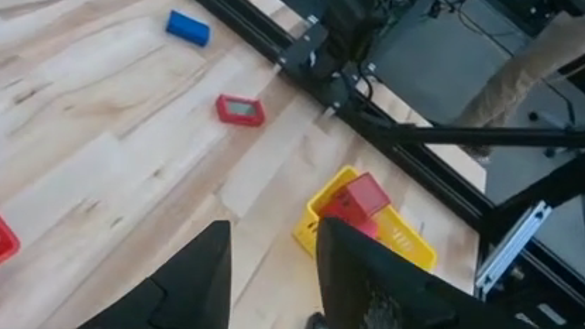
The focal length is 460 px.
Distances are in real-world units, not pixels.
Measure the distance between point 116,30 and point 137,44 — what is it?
0.110 feet

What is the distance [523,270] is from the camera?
77.1 centimetres

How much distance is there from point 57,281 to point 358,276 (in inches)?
14.20

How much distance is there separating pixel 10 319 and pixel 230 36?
1.719 ft

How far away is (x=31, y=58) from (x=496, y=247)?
674 millimetres

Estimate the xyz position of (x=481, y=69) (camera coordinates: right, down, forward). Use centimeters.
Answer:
(143.0, -72.6, 367.0)

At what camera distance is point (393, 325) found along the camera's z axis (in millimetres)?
69

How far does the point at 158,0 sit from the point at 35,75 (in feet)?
0.874

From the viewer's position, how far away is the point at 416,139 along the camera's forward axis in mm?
721

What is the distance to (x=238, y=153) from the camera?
57.5 centimetres

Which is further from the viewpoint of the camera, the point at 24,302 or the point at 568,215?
the point at 568,215

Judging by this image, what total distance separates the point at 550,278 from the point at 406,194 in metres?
0.266

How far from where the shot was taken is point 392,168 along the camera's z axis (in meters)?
0.743

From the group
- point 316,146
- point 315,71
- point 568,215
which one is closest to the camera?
point 316,146

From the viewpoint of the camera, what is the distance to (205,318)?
6.6cm

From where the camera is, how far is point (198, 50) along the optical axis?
0.655m

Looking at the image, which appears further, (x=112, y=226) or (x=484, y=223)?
(x=484, y=223)

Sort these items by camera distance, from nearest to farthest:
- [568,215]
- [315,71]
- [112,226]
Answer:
[112,226], [315,71], [568,215]

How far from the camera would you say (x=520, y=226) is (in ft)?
2.288

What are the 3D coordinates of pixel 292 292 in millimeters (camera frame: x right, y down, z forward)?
(-1, 137, 493)

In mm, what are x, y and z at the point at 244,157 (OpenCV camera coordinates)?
(-62, -9, 576)

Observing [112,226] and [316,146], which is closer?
[112,226]

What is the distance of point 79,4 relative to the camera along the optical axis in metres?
0.573
